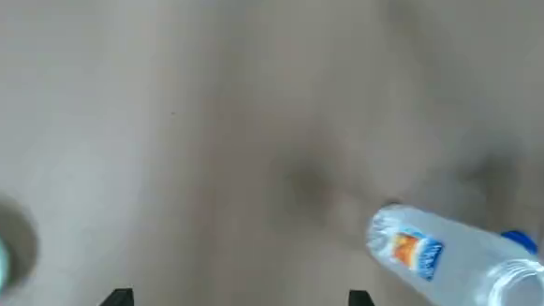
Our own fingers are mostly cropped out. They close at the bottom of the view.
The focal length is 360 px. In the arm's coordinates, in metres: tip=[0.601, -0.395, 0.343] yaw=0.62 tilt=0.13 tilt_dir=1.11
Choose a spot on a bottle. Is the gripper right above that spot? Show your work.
Bottle: at (478, 275)
Spot straight below the gripper: (231, 197)
Gap right in the picture: about 0.205 m
Gap up in the picture: about -0.043 m
Picture right, in the arm's axes = (cos(yaw), sin(yaw)) = (cos(0.62), sin(0.62)) = (0.814, 0.581)
Picture up, in the arm's axes = (-sin(yaw), cos(yaw)) = (-0.581, 0.814)
Move = gap right * picture right + gap up * picture up = 0.205 * (0.814, 0.581) + (-0.043) * (-0.581, 0.814) = (0.192, 0.084) m
Goal = tip + move = (0.601, -0.395) + (0.192, 0.084) = (0.793, -0.311) m
Distance to move = sqrt(0.192^2 + 0.084^2) = 0.210 m
Lined up (within 0.02 m)? 0.210 >= 0.02, so no
